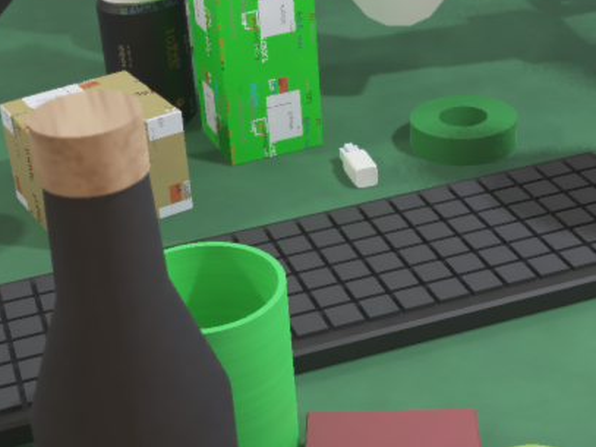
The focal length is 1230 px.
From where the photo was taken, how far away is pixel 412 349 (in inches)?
24.17

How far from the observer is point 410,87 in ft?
2.96

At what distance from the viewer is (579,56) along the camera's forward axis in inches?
36.71

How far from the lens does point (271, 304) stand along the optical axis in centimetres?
49.0

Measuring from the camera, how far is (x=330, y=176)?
0.79 m

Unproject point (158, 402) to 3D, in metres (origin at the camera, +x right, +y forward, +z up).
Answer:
(-0.038, 0.337, -0.049)

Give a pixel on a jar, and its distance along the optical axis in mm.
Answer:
(148, 30), 816 mm

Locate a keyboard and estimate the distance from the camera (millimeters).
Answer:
(336, 293), 632 millimeters

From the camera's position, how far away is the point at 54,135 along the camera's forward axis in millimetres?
307

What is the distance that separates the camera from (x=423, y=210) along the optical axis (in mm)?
703

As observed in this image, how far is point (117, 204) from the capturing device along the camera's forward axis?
31.7 centimetres
